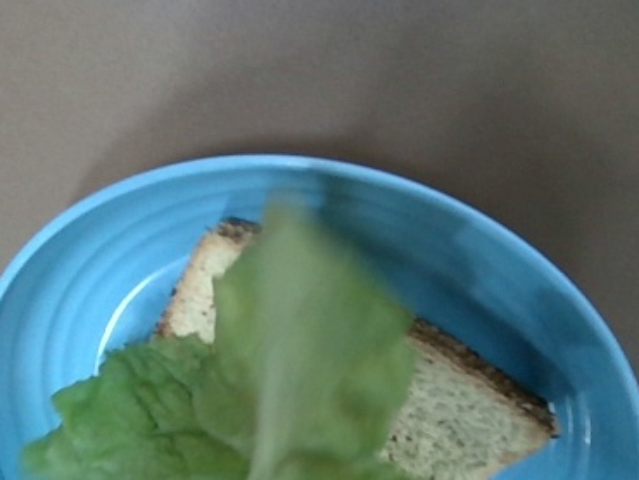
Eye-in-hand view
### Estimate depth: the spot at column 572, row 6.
15.5 cm.

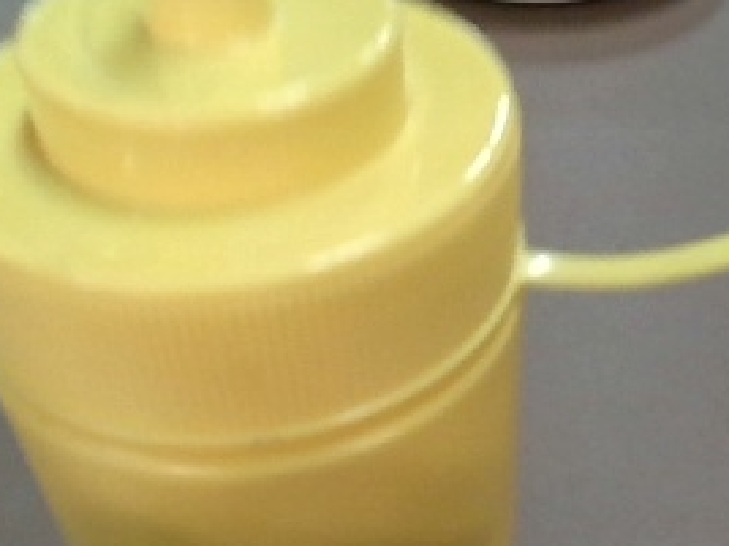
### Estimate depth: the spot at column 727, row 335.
30.8 cm.

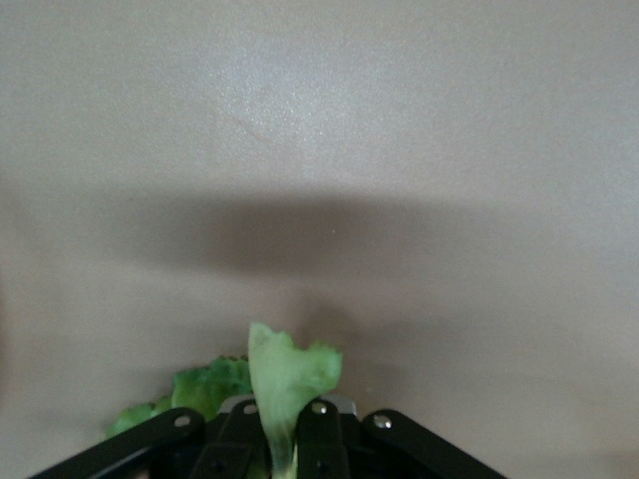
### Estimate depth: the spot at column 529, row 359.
15.9 cm.

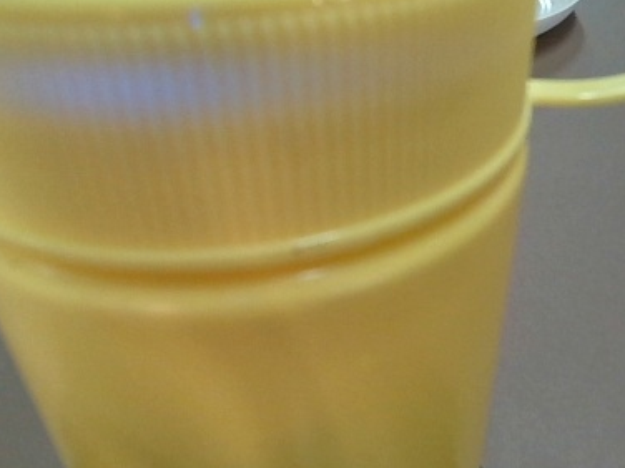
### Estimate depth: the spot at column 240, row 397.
6.9 cm.

